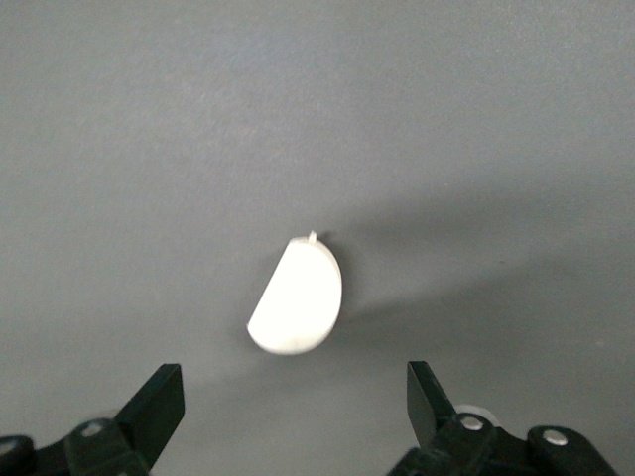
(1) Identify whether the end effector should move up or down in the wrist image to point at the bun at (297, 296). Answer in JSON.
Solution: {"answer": "up"}
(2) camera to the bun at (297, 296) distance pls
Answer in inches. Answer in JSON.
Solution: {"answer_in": 8.7}
